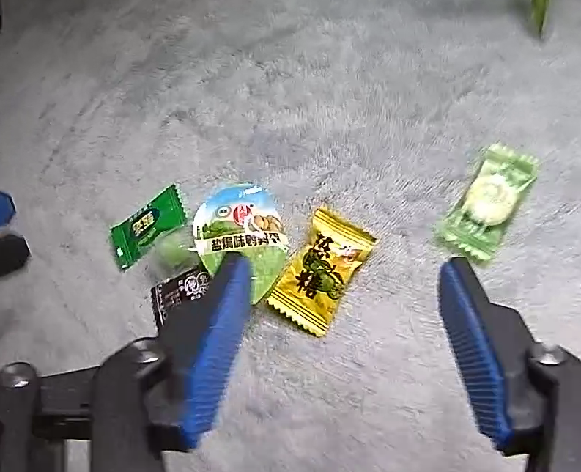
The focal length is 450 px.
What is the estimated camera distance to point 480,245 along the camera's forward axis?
6.65 inches

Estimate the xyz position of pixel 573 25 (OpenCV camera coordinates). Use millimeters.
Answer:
(141, -101, 174)

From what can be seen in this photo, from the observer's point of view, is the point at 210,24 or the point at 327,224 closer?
the point at 327,224

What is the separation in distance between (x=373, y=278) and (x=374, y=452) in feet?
0.239

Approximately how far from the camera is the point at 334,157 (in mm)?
205

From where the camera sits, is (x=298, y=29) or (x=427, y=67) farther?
(x=298, y=29)

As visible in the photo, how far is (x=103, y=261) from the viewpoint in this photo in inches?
9.45

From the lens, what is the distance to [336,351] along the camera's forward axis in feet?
0.593

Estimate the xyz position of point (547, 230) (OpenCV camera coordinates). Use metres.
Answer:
(0.102, 0.001, 0.160)

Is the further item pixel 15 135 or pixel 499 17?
pixel 15 135

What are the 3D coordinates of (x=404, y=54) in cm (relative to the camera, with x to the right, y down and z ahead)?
(5.6, -9.0, 20.6)

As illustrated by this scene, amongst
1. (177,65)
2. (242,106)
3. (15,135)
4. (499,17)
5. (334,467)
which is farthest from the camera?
(15,135)

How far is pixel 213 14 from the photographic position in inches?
10.47

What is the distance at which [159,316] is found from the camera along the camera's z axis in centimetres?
21.6

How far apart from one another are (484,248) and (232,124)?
0.141 metres

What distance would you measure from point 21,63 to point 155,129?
22.6 centimetres

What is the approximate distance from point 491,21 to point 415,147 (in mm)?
82

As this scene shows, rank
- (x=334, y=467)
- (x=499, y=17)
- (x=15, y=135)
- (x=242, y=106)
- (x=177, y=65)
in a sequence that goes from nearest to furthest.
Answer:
(x=334, y=467)
(x=499, y=17)
(x=242, y=106)
(x=177, y=65)
(x=15, y=135)

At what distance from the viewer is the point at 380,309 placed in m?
0.179

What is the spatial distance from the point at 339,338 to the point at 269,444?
0.185ft

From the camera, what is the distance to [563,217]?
0.159 meters

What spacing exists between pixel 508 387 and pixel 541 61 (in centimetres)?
17.3

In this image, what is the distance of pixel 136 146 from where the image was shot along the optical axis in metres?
0.255
